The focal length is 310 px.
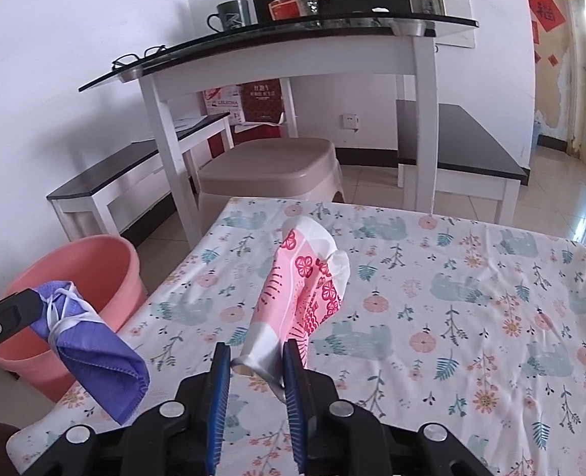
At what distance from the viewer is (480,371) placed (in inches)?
7.86

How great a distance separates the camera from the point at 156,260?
1.293 metres

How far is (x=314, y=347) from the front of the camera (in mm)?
241

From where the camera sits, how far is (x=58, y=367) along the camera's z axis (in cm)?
20.8

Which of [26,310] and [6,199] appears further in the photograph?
[6,199]

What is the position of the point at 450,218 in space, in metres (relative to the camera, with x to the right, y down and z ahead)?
(0.195, -0.028, 0.352)

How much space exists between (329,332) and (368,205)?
4.156 feet

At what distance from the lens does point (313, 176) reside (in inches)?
24.27

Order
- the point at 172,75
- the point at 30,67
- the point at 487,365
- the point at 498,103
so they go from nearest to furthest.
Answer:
the point at 487,365 → the point at 172,75 → the point at 30,67 → the point at 498,103

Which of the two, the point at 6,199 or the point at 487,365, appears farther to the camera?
the point at 6,199

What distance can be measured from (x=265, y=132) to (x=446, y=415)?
174.2 centimetres

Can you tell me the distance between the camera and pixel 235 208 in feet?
1.436

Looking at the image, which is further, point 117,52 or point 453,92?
point 453,92

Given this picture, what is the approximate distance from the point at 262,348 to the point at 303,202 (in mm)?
326

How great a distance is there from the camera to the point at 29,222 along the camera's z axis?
0.812 metres

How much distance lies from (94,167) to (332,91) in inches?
51.71

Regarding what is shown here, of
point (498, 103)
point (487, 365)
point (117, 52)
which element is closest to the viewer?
point (487, 365)

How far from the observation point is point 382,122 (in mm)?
1689

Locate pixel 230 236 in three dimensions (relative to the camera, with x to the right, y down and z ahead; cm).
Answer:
(-7.8, -0.3, 38.8)

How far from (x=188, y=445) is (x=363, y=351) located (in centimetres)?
19.4

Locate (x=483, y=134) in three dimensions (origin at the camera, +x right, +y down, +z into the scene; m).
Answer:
(0.605, -0.334, 0.812)

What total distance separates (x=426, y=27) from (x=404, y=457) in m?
0.542

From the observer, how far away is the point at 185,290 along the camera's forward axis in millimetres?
309
